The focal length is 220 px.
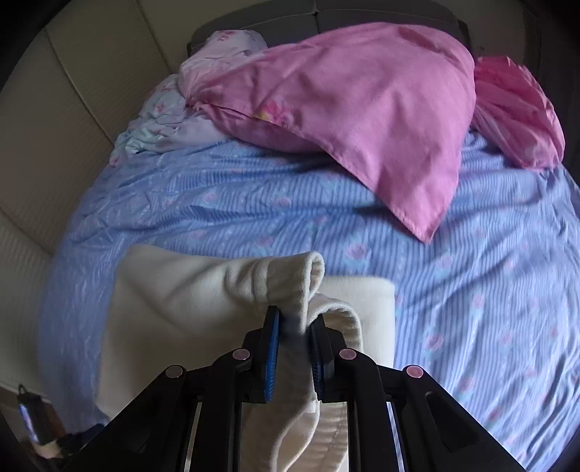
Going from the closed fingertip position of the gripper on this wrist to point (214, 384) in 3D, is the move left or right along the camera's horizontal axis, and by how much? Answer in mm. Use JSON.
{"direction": "left", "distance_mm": 25}

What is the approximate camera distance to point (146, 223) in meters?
0.314

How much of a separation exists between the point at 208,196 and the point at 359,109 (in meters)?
0.226

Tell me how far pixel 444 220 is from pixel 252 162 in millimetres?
279

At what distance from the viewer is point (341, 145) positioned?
0.230m

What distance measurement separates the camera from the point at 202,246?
273 mm

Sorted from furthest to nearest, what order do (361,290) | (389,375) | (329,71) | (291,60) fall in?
(291,60), (329,71), (361,290), (389,375)

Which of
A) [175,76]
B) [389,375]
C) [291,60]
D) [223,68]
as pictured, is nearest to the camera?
[389,375]

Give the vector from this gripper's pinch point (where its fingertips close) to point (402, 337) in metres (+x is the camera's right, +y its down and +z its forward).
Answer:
(0.104, 0.048, 0.054)

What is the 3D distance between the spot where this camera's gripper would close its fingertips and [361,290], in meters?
0.076

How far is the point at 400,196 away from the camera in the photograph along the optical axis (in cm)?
21.8

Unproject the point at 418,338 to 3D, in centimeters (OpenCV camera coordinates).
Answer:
(12.2, 8.8, 17.8)

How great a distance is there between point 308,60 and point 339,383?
36.5 centimetres

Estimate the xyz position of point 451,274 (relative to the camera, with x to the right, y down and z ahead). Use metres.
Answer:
(0.171, 0.028, 0.195)

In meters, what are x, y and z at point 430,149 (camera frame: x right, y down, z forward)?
(0.155, -0.112, 0.197)

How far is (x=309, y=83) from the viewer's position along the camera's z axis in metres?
0.231

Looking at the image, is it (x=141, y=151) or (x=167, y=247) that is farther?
(x=141, y=151)

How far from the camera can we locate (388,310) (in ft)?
0.563

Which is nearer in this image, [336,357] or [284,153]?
[336,357]

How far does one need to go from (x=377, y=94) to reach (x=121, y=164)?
78.9 cm

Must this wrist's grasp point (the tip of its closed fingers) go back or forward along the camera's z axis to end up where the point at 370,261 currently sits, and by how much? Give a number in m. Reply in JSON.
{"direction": "forward", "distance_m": 0.092}

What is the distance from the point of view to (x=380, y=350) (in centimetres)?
15.5

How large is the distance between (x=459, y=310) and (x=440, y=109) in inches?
9.21

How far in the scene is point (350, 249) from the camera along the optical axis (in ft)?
0.750

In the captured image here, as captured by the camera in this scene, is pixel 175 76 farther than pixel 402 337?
Yes

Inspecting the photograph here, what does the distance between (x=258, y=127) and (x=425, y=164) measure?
231 millimetres

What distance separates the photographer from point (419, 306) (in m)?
0.193
